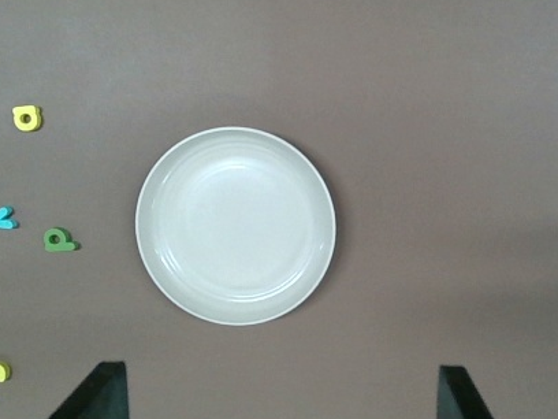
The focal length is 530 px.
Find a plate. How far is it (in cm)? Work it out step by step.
Location: (234, 210)
Edges: (164, 155), (305, 296)
Size in the image = √((305 − 164)² + (296 − 155)²) = 199 px
Actual size ≈ 19.7 cm
Distance from the camera = focal length × actual size ÷ size in the image = 530 × 19.7 ÷ 199 = 52.5 cm
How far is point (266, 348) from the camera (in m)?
0.558
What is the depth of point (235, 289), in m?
0.546
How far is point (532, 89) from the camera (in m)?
0.517
